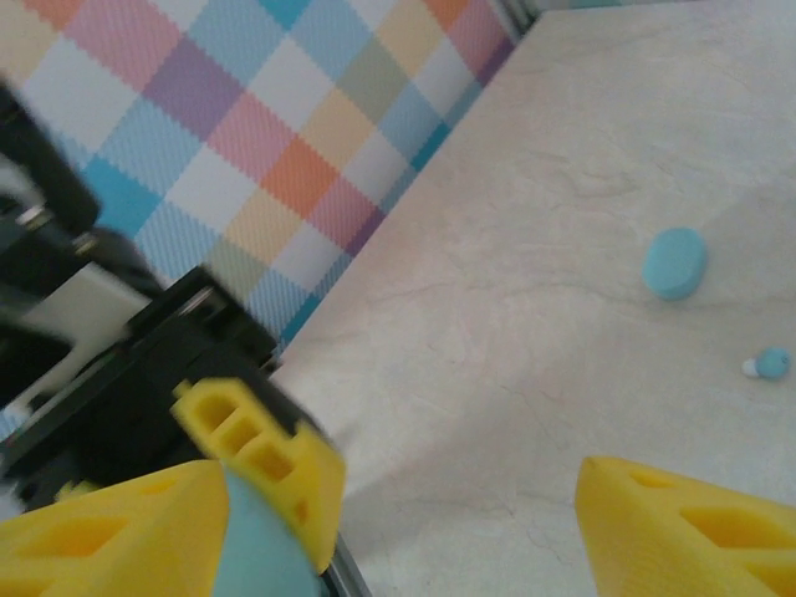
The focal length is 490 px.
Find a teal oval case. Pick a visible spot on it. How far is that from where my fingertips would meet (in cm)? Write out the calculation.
Where the fingertips would meet: pixel (400, 484), depth ≈ 9.3 cm
Teal oval case: pixel (675, 261), depth ≈ 39.3 cm
Ahead = object depth - fingertip depth = 39.3 - 9.3 = 30.0 cm
Right of the fingertips ≈ 22.9 cm
Down from the fingertips ≈ -6.6 cm
Distance = √(ahead² + right² + down²) = √(30.0² + 22.9² + (-6.6)²) = 38.3 cm
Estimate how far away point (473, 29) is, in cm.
75.2
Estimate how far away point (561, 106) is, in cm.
60.3
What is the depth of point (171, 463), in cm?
18.0
